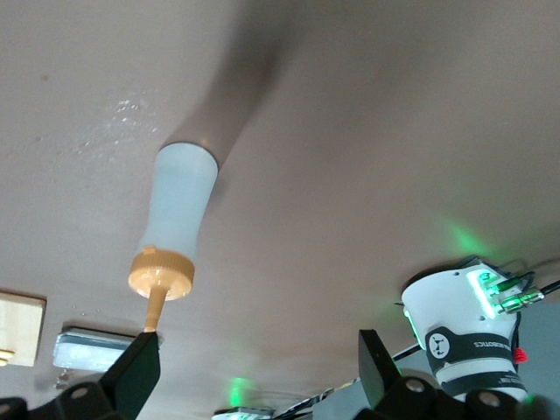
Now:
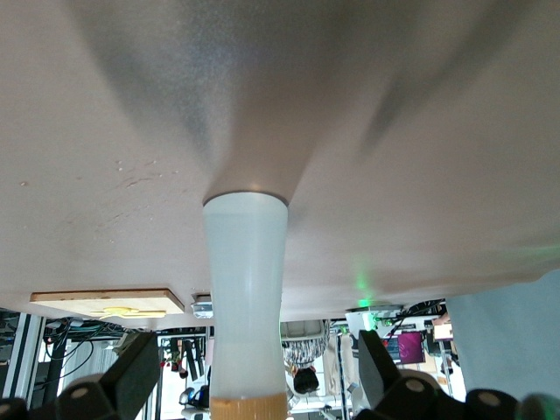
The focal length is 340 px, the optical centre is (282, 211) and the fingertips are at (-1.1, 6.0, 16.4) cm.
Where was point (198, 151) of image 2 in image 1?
[183, 92]
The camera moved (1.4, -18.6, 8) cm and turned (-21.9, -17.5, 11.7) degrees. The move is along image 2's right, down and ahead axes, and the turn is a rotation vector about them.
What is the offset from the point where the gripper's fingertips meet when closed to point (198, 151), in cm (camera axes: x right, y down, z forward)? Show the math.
In image 1: (183, 92)
Lens distortion: small
Corrected for the turn = (183, 92) rotated by (21.9, 17.5, -11.7) degrees = (240, -54)
Shift in y = -54 - 151 = -205 px
Pixels from centre = -54 - 211 = -265 px
Depth = (focal length * move down - pixels from centre * move ahead) / shift = (340 * (-18.6) - (-265) * 8) / (-205) = (-6324 - (-2120)) / (-205) = -4204 / (-205) = 20.5 cm
Right of the camera = (x - centre x) * depth / focal length = (198 - 282) * 20.5 / 340 = -5.1 cm
Down from the camera = (y - centre y) * depth / focal length = (151 - 211) * 20.5 / 340 = -3.6 cm
From the fingertips = (right, down, depth) - fingertips = (-5.1, -3.6, 20.5) - (-1.1, 6.0, 16.4) = (-4.0, -9.6, 4.1) cm
Is that point where the fingertips would close? no
